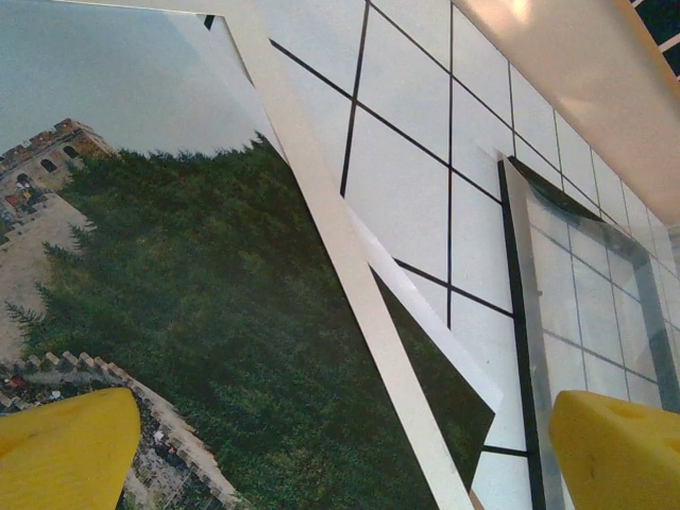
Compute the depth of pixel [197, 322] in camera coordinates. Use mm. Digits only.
173
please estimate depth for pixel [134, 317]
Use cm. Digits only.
15.9
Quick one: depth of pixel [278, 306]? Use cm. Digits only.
20.0
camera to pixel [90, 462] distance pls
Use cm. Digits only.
7.8
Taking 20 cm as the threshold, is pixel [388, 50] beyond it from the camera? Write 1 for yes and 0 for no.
1
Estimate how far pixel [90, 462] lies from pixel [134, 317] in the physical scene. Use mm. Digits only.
88
